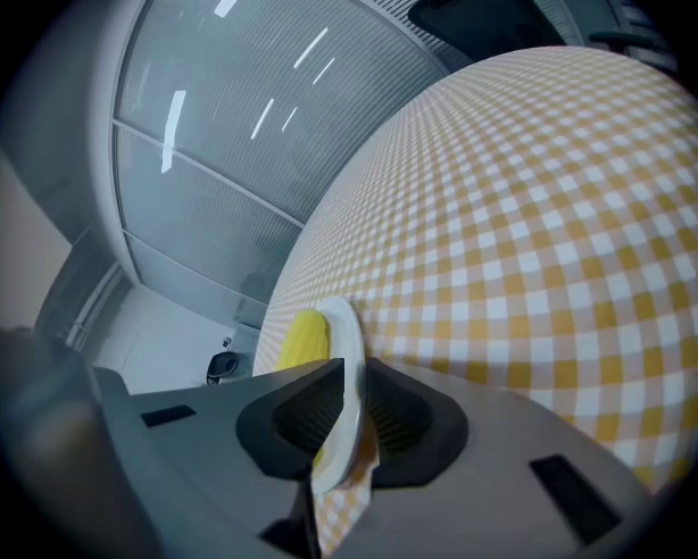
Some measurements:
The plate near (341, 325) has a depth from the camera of 15.2 centimetres.
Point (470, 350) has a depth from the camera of 6.7 centimetres.
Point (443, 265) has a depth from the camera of 10.0 centimetres.
